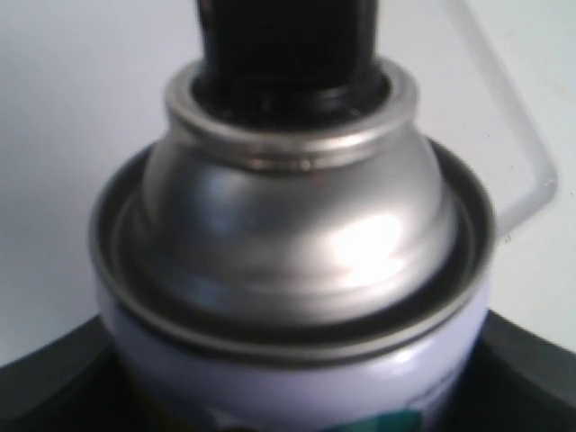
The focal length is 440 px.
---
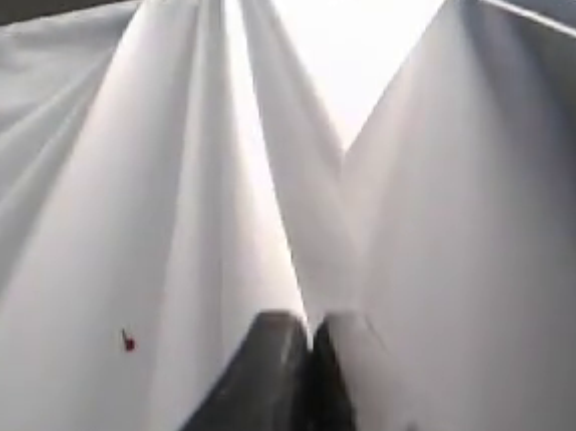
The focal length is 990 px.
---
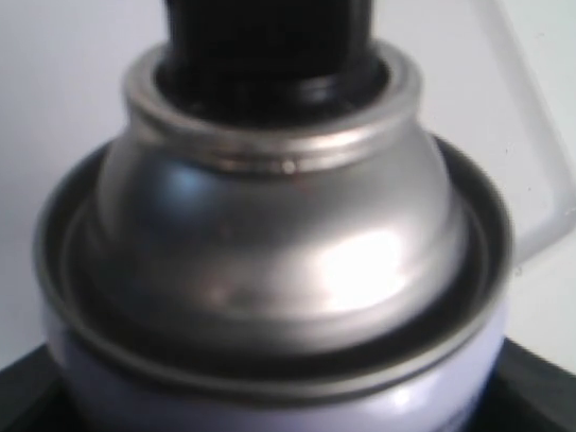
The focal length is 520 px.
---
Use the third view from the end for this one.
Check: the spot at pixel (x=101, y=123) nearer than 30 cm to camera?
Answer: yes
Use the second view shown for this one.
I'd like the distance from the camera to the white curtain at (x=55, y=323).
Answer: 76.8 cm
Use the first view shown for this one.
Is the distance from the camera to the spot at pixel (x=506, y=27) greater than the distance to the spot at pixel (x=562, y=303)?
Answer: yes
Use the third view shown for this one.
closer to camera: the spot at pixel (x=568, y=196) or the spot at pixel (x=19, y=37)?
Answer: the spot at pixel (x=19, y=37)
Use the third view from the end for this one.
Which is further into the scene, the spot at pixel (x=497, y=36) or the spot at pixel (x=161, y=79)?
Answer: the spot at pixel (x=497, y=36)
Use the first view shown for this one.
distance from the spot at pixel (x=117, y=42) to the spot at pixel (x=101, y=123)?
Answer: 4.9 cm
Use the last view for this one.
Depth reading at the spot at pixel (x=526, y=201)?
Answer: 35.6 cm
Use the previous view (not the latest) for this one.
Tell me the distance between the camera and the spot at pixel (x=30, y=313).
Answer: 76.4 cm
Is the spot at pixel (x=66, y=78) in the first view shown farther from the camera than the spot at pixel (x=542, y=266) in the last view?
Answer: no
